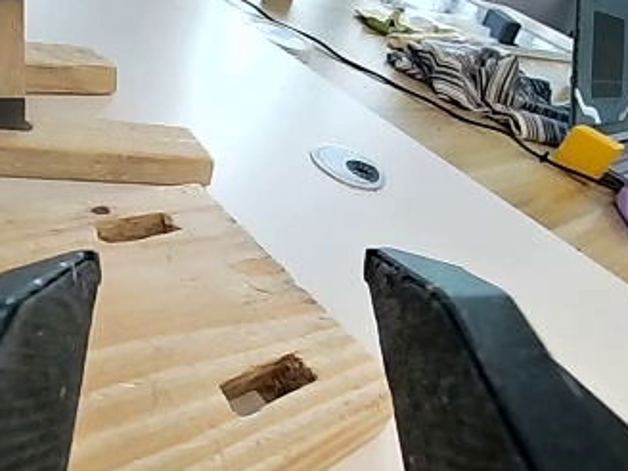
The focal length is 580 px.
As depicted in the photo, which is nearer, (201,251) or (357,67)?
(201,251)

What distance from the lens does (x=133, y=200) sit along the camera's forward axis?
0.804ft

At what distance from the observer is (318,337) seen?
0.709 feet

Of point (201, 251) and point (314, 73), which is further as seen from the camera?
point (314, 73)

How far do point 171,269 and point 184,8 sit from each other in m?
0.475

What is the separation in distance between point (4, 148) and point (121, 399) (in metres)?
0.163

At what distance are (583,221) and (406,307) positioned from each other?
0.560m

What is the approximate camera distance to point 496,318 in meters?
0.074

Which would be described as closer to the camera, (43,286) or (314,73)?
(43,286)

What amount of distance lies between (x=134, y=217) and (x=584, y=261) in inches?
13.98

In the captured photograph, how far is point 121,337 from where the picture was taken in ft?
0.574

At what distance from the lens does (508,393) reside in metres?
0.064

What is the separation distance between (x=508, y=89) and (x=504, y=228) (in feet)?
1.300

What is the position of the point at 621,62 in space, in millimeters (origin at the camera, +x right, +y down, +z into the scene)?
(414, -237, 882)

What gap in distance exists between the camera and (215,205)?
266mm

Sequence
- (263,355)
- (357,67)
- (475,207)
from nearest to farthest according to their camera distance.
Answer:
(263,355) → (475,207) → (357,67)

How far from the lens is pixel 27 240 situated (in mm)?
199

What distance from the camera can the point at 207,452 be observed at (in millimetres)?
158

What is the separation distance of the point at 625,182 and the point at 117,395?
683 mm

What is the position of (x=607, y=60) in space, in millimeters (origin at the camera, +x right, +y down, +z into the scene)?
(379, -229, 842)

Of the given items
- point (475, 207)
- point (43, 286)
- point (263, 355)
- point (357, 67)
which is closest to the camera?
point (43, 286)

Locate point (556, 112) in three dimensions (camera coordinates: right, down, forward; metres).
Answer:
(0.307, -0.159, 0.818)

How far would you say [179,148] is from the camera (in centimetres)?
31.8
